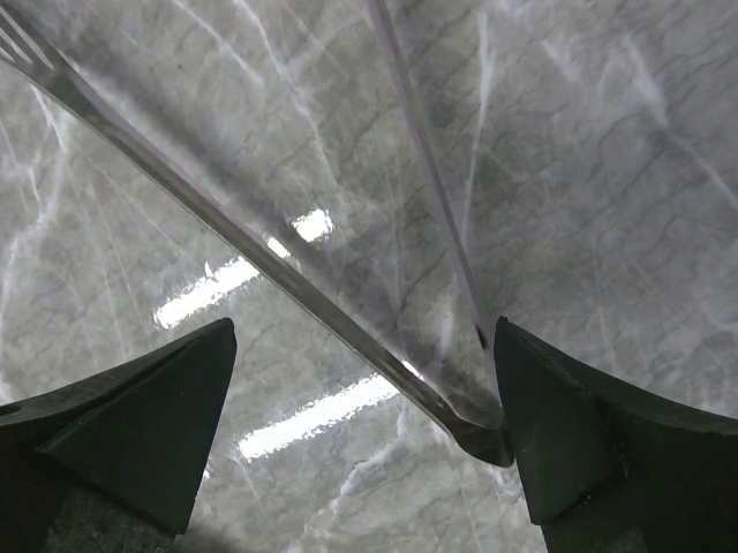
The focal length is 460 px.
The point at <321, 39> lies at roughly 16.0 centimeters from the camera.
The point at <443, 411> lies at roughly 18.6 centimeters from the camera.
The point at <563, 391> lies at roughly 9.2 centimeters from the camera.
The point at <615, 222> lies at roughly 15.8 centimeters from the camera.
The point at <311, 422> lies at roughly 19.8 centimeters from the camera.
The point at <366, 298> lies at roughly 18.0 centimeters from the camera.
